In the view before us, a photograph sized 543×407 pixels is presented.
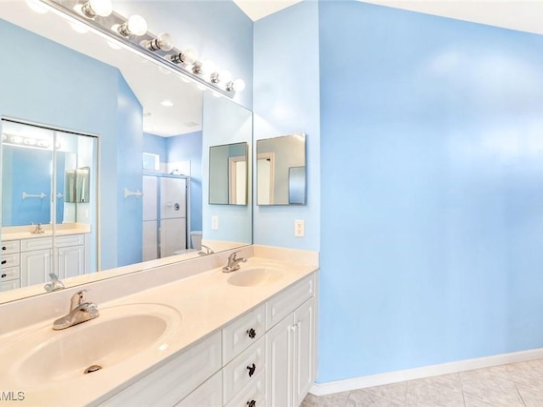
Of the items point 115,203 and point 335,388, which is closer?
point 115,203

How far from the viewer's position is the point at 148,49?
4.13 ft

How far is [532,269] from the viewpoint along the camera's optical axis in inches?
82.7

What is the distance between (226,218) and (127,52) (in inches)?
43.7

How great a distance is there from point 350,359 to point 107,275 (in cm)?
160

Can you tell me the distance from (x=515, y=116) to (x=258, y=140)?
1.97 metres

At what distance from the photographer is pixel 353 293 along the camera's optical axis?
1.78 metres

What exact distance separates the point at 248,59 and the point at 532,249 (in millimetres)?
2620

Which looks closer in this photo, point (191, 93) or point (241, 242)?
point (191, 93)

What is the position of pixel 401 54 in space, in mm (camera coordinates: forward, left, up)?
(1843, -896, 1031)

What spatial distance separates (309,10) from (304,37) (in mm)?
173

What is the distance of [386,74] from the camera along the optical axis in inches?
71.9

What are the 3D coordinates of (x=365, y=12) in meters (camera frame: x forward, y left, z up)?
(1.79, -0.63, 1.29)

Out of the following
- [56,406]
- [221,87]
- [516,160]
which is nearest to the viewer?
[56,406]

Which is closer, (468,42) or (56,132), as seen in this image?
(56,132)

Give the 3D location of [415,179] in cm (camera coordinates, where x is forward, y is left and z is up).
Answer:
(186, -100, 17)

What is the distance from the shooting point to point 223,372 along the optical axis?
94 centimetres

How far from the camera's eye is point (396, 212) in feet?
6.03

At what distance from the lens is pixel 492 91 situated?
200cm

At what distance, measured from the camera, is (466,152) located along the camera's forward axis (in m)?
1.95

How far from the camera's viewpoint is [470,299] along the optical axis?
6.46 ft

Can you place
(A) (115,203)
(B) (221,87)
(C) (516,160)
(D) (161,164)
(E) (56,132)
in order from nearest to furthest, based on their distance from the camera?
(E) (56,132) < (A) (115,203) < (D) (161,164) < (B) (221,87) < (C) (516,160)

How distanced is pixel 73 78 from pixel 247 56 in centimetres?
126
